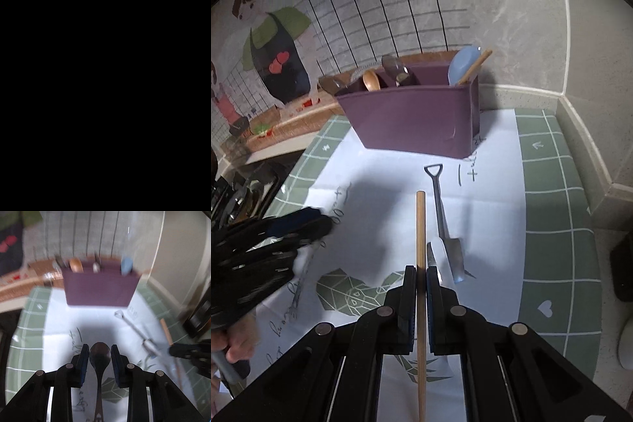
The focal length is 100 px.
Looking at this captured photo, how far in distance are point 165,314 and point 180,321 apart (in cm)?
9.6

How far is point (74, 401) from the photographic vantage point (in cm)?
10.9

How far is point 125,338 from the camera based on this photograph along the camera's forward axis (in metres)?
0.215

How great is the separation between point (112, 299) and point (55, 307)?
153mm

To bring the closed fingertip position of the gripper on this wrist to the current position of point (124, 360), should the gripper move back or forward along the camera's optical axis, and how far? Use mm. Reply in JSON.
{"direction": "back", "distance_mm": 40}

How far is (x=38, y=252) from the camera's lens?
0.203m

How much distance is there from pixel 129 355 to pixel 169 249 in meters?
0.374

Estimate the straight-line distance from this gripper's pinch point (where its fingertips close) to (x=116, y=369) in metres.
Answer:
0.052

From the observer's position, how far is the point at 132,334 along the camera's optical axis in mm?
226

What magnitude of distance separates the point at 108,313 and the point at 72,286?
11.5 centimetres

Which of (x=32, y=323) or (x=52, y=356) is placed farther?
(x=32, y=323)

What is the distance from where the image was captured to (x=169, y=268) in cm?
27.3

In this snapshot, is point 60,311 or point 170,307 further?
point 170,307

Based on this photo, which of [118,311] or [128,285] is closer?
[128,285]

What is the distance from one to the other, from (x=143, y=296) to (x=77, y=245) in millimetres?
279

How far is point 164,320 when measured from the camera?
0.268 metres

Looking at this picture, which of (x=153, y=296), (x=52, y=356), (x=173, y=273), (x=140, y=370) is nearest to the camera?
(x=140, y=370)

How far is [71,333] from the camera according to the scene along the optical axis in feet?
0.656

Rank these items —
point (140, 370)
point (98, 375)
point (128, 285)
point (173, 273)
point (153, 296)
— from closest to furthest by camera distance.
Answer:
point (140, 370), point (98, 375), point (128, 285), point (173, 273), point (153, 296)

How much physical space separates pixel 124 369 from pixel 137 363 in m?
0.120

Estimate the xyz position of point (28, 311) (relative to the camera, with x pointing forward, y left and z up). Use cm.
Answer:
(19.8, 19.3, 1.4)

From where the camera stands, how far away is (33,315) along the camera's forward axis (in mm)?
199

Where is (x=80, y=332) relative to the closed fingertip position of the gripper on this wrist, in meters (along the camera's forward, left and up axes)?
(0.076, 0.046, 0.006)

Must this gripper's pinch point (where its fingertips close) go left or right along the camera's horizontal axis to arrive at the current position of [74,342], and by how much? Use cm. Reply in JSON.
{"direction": "left", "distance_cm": 5.4}

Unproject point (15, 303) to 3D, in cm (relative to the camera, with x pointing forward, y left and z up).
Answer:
(23.7, 30.9, 5.1)

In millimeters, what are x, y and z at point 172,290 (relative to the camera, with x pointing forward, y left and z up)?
(285, -233, 91)

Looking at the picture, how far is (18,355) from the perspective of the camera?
128mm
